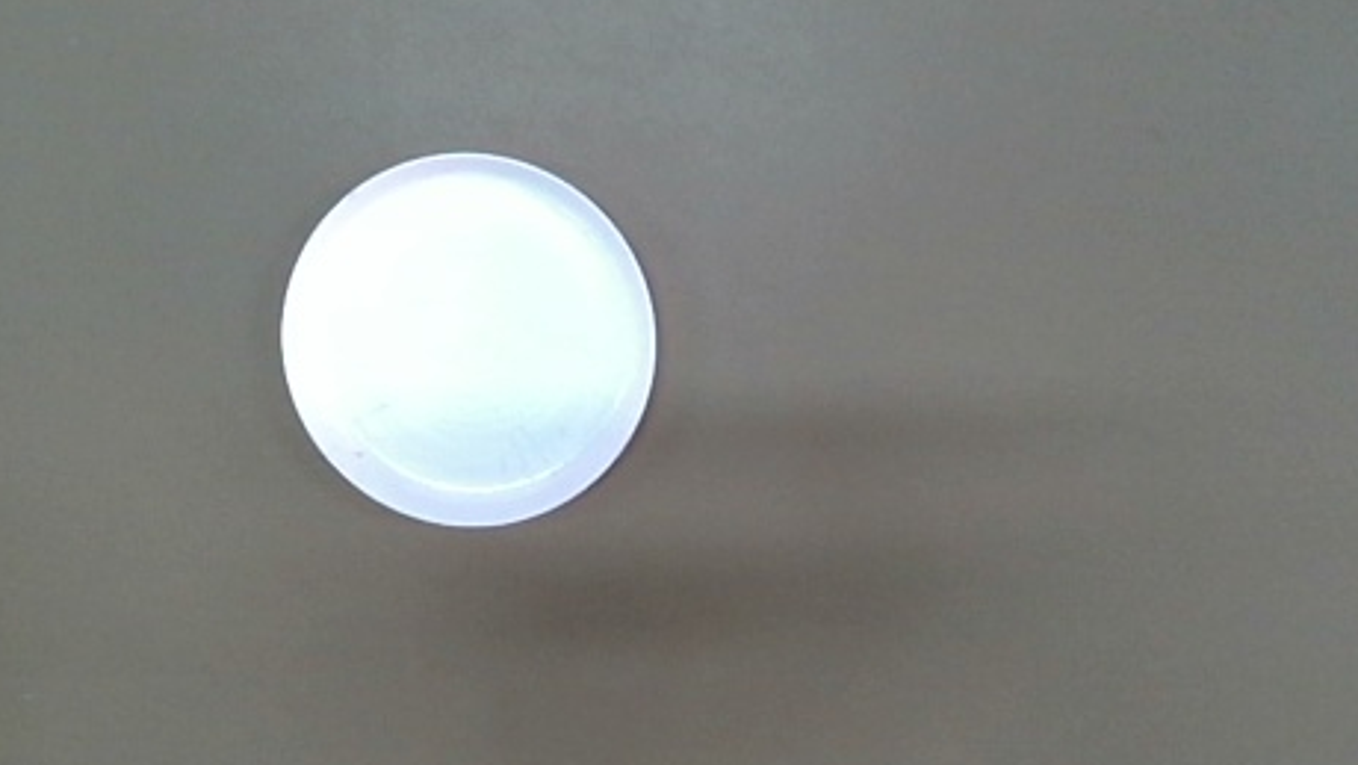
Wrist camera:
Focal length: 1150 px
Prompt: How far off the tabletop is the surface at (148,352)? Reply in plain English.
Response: It's 0 mm up.

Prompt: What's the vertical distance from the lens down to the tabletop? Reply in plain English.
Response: It's 572 mm up.

